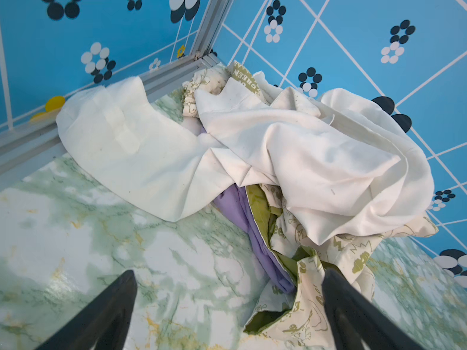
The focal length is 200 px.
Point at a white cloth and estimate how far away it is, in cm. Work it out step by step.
Location: (349, 169)
Opposite edges: (63, 143), (430, 175)
Apparent size = √((430 - 63)² + (175 - 143)²) = 368 px
Physical size ≈ 42.4 cm
Depth = focal length × physical size / apparent size = 200 × 42.4 / 368 = 23.0 cm
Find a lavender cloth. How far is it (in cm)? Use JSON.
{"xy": [232, 203], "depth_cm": 28.3}
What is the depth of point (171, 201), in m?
0.258
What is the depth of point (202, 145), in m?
0.323
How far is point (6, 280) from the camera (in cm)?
16.1
